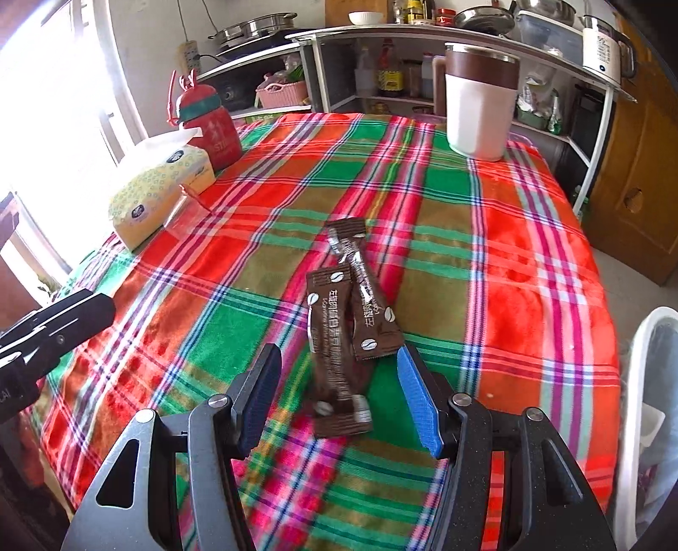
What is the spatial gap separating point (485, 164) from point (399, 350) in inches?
9.54

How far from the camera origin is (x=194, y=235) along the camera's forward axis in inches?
8.35

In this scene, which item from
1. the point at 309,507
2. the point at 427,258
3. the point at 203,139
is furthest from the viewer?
the point at 203,139

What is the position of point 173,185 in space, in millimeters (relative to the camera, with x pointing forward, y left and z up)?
(223, 174, 106)

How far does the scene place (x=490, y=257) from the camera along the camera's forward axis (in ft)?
0.496

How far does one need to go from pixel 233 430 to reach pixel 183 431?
0.71 inches

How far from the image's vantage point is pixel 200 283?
17.3 cm

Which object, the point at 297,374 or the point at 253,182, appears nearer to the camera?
the point at 297,374

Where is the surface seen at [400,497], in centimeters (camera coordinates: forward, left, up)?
(8.2, -2.7, -9.1)

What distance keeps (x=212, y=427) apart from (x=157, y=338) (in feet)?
0.410

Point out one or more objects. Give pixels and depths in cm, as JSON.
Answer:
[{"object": "plaid tablecloth", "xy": [529, 263], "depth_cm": 14.4}]

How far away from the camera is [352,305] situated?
0.137 m

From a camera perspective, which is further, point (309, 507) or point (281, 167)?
point (281, 167)

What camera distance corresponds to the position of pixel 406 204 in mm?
194

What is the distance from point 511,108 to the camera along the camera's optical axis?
18.4 centimetres

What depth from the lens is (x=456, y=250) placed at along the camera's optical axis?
159mm

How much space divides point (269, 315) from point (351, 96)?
1152 millimetres

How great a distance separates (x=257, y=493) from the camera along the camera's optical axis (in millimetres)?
88
